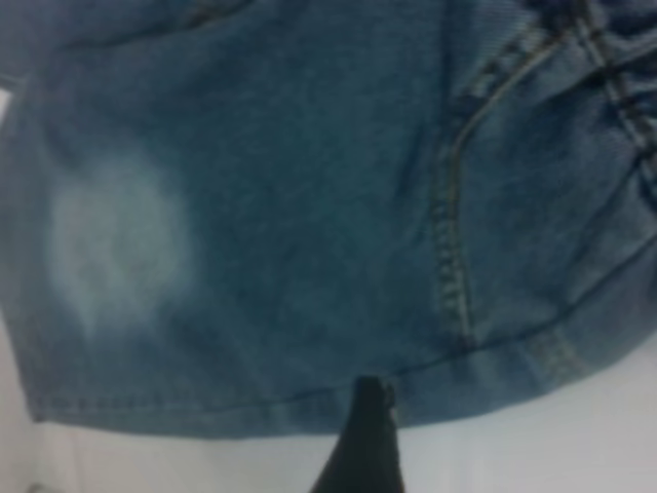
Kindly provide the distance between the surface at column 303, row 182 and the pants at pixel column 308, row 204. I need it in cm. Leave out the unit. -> 1.1
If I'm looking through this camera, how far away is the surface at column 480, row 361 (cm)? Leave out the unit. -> 25.6
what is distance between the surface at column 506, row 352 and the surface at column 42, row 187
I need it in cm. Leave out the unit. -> 32.5
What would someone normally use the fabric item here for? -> It is normally worn as clothing.
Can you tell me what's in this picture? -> A blurry close-up shows a blue denim garment with a faded patch and visible seams lying on a pale surface, with a dark gripper tip at the bottom edge.
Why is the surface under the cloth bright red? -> It isn't red; it's pale, close to white.
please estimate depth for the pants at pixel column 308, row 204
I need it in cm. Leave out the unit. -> 29.1
